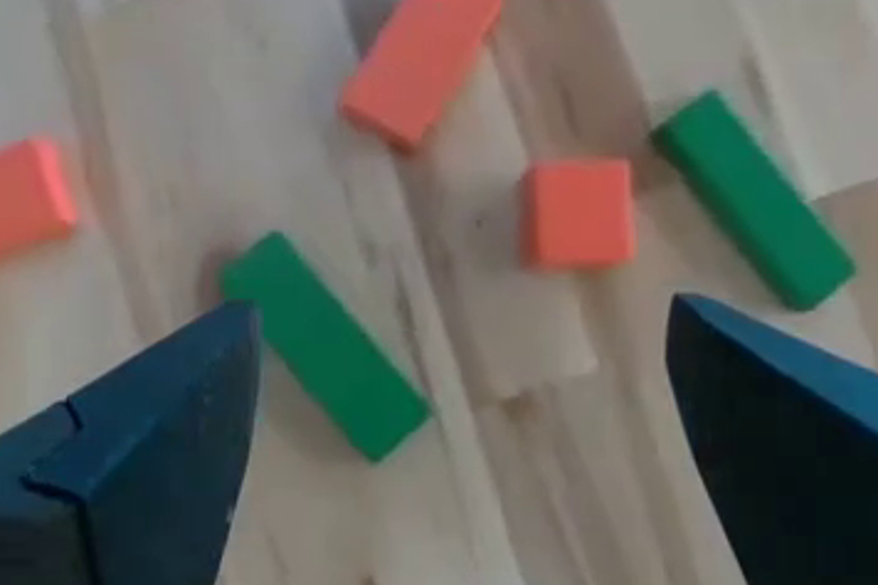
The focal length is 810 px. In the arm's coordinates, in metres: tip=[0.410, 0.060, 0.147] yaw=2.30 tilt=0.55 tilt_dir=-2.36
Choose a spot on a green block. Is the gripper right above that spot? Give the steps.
Green block: pixel (341, 366)
Where the gripper would land: (447, 339)
Error right in the picture ≈ -0.033 m
Error up in the picture ≈ -0.008 m
Picture right, in the arm's axes = (cos(yaw), sin(yaw)) = (cos(2.30), sin(2.30)) = (-0.666, 0.746)
Picture up, in the arm's axes = (-sin(yaw), cos(yaw)) = (-0.746, -0.666)
Move = error right × picture right + error up × picture up = -0.033 × (-0.666, 0.746) + (-0.008) × (-0.746, -0.666) = (0.028, -0.019) m
Goal = tip + move = (0.410, 0.060) + (0.028, -0.019) = (0.438, 0.041) m
Length of the move = √(0.028² + (-0.019)²) = 0.034 m
Lined up (within 0.02 m)? 0.034 ≥ 0.02, so no
